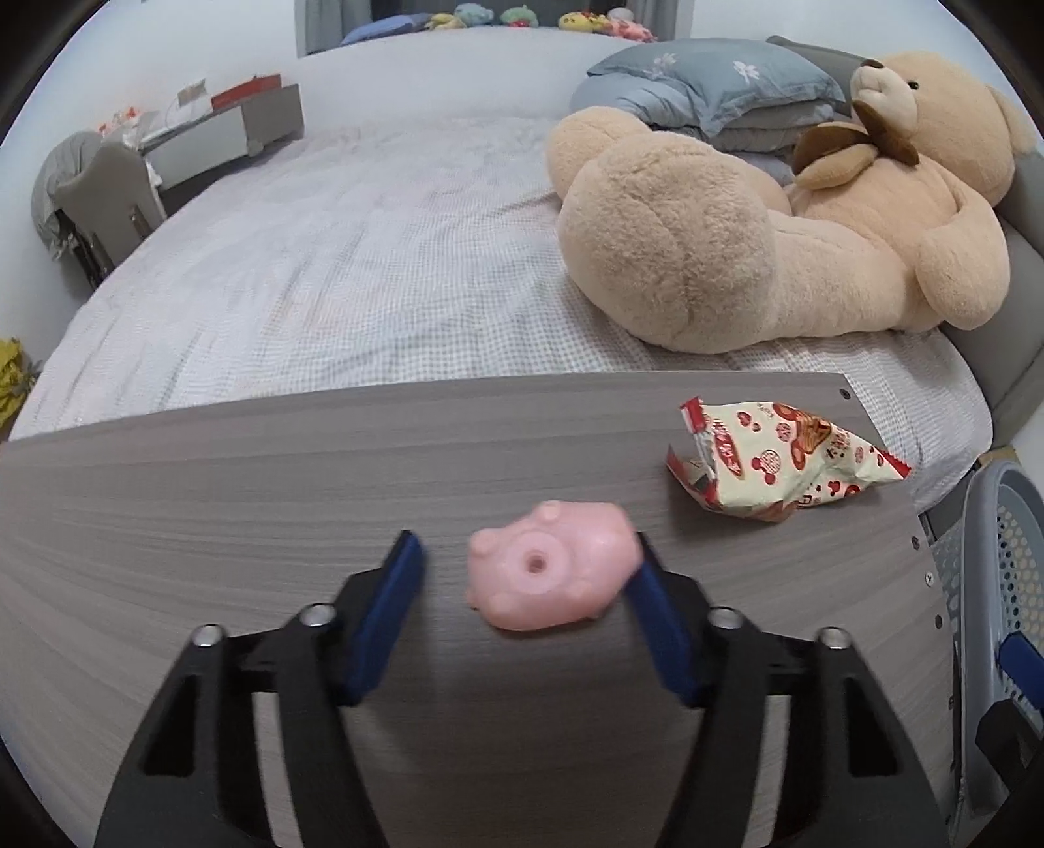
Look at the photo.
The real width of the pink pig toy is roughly 4.7 cm.
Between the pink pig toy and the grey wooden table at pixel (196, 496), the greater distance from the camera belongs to the grey wooden table.
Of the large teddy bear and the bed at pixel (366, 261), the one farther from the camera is the bed.
